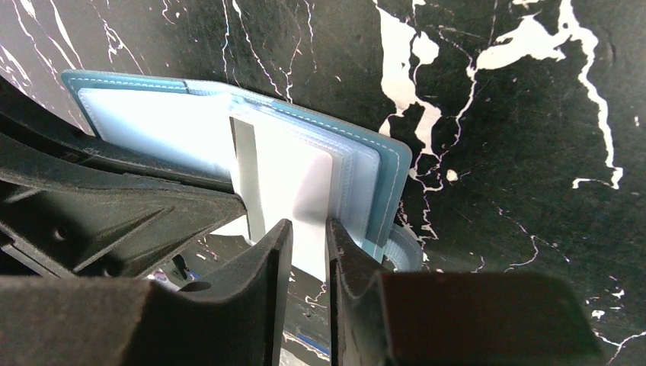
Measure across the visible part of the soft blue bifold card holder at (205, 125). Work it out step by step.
Actual size ≈ 14.5 cm
Opposite edges: (87, 118), (393, 220)
Size in the image = √((393 − 87)² + (220 − 118)²) = 323 px
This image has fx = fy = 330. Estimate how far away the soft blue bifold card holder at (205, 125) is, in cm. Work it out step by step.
Depth = focal length × actual size / size in the image = 330 × 14.5 / 323 = 14.8 cm
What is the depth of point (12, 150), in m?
0.122
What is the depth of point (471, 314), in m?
0.031
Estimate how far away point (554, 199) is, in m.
0.100
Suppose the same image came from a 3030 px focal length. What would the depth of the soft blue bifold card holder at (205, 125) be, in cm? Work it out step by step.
Depth = focal length × actual size / size in the image = 3030 × 14.5 / 323 = 136.0 cm
